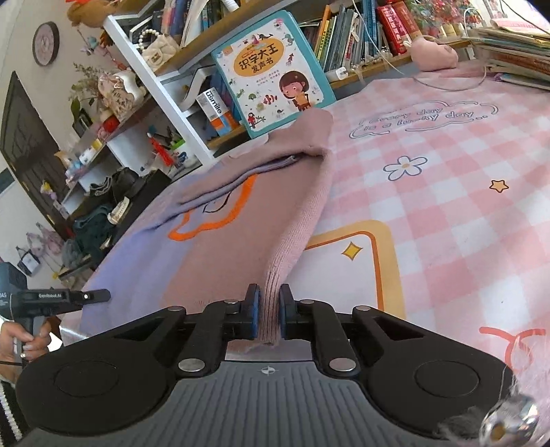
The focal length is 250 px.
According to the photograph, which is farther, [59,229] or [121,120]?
[59,229]

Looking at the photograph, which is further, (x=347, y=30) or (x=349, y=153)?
(x=347, y=30)

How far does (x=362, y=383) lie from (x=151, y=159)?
1164mm

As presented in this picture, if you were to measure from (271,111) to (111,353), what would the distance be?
0.640 meters

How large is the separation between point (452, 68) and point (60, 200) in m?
2.485

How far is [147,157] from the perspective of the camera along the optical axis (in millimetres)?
1037

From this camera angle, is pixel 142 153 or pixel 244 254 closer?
pixel 244 254

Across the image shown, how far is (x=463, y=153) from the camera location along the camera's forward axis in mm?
173

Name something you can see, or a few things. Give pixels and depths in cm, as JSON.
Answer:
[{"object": "pink plush", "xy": [435, 55], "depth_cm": 35.2}]

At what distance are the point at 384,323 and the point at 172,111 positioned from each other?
76.2cm

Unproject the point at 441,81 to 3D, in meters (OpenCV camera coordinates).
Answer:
(0.298, -0.250, 0.305)

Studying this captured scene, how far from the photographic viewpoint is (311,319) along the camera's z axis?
8.8 centimetres

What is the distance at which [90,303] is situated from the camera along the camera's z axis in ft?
0.967

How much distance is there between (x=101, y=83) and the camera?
2.050 ft

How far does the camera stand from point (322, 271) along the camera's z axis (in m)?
0.173

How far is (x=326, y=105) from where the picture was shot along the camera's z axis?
1.785 feet

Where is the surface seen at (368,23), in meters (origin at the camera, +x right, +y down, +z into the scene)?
(0.259, -0.517, 0.453)

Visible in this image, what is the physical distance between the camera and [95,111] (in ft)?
3.394
